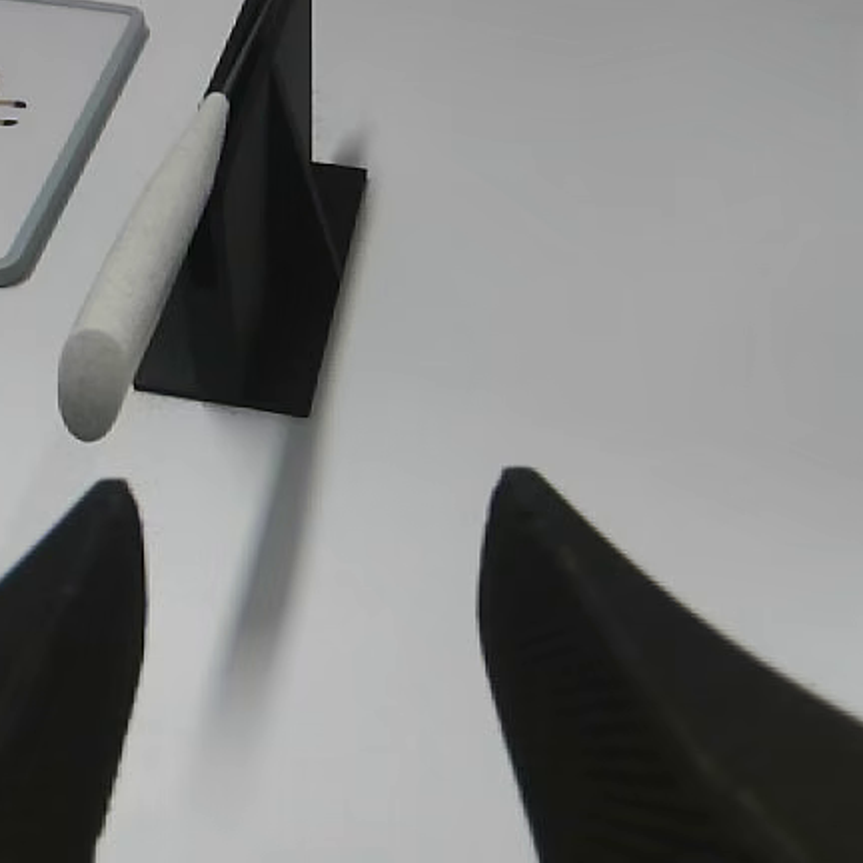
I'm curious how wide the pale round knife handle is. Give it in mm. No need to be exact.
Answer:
I'd estimate 19 millimeters.
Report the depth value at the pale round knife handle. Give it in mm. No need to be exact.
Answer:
Maybe 258 millimeters.
